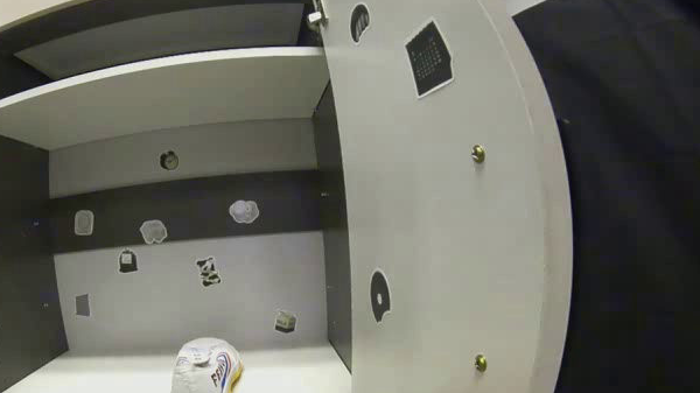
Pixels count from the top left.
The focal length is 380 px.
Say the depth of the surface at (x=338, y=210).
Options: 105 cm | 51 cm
51 cm
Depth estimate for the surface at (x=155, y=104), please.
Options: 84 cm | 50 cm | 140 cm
50 cm
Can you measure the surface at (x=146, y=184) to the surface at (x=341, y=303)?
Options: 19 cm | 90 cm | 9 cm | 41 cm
41 cm
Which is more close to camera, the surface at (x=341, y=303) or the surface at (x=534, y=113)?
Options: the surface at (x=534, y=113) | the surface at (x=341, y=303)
the surface at (x=534, y=113)
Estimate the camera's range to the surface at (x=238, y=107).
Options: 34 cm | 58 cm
58 cm
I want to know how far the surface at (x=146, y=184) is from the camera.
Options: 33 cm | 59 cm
59 cm
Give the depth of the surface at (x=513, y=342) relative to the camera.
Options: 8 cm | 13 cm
13 cm
